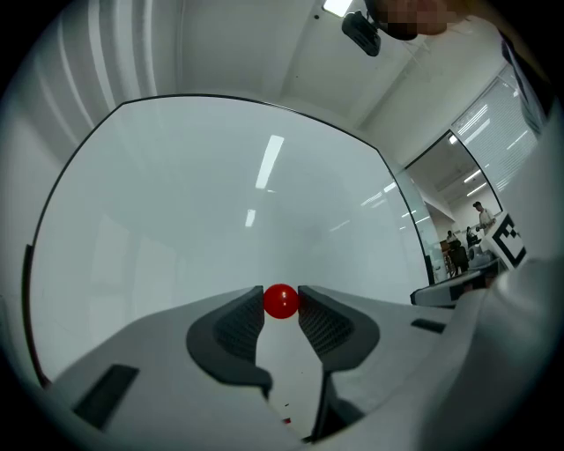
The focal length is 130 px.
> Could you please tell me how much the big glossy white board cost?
Sorry, I can't tell from the photo.
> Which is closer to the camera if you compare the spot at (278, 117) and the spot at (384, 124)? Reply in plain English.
The spot at (278, 117), by the look of it.
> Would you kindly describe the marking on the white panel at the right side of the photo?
It has a black-and-white square marker pattern on it.
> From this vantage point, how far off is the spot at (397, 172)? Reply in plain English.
Around 137.1 cm.
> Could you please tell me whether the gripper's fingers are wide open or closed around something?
The gripper is closed around a small object.
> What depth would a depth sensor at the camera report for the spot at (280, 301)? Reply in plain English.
It's 9.5 cm away.
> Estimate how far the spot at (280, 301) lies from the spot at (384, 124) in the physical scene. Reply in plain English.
299.1 cm or so.
